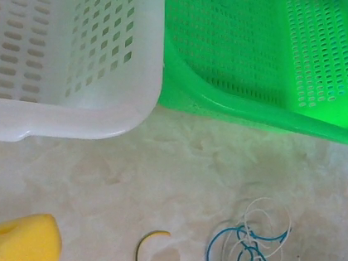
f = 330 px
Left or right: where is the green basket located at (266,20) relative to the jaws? Right.
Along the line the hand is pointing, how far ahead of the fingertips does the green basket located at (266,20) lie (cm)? 36.9 centimeters.
